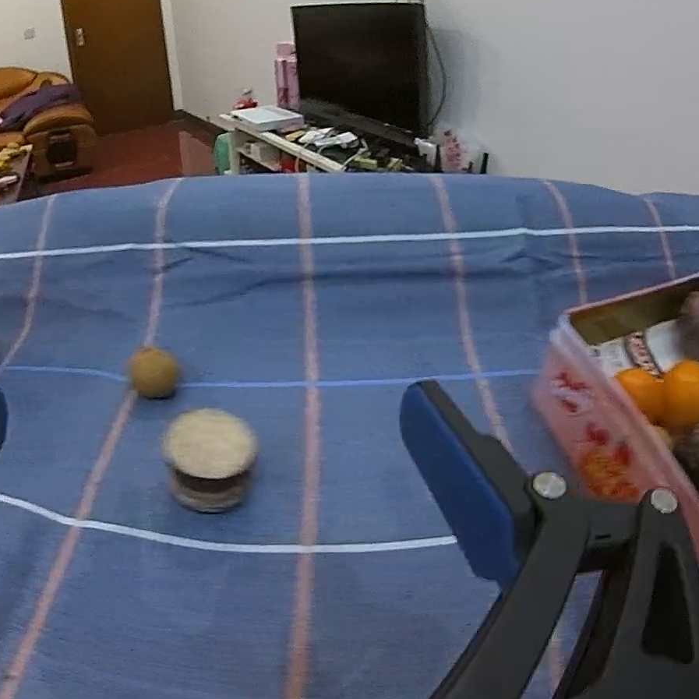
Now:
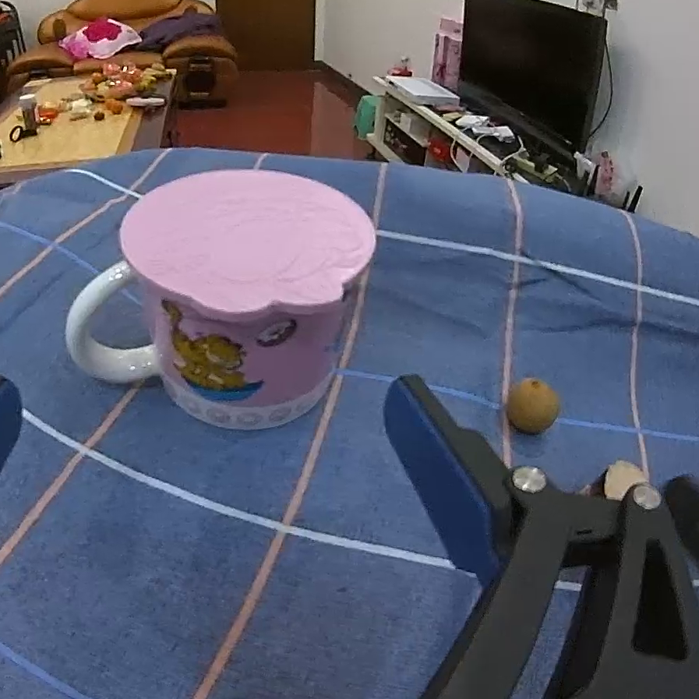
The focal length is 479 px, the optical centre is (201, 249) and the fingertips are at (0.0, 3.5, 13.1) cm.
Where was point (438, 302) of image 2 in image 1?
[91, 300]
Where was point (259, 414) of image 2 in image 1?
out of view
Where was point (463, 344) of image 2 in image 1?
[111, 331]
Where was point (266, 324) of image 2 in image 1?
out of view
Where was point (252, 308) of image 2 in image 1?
out of view
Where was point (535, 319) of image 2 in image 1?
[184, 296]
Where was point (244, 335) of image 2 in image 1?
out of view
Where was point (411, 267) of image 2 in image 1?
[74, 275]
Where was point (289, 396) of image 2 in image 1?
out of view
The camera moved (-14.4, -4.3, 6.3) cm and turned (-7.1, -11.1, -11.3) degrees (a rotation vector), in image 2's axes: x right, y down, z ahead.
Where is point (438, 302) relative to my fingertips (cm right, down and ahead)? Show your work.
Match in image 1: (91, 300)
Lens distortion: too large to triangulate
Depth by eye ≈ 24.1 cm
Right of the camera ≈ 13.1 cm
Down from the camera ≈ 2.9 cm
Offset = (right, down, depth) − fingertips = (13.1, 2.9, 24.1) − (0.0, 3.5, 13.1) = (13.1, -0.6, 11.0) cm
Would closing now pinch that exact spot? no
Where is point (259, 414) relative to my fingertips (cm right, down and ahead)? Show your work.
Match in image 1: out of view, so can't triangulate
Depth by eye ≈ 19.0 cm
Right of the camera ≈ 2.4 cm
Down from the camera ≈ 6.8 cm
Offset = (right, down, depth) − fingertips = (2.4, 6.8, 19.0) − (0.0, 3.5, 13.1) = (2.4, 3.3, 5.9) cm
Would closing now pinch that exact spot? no
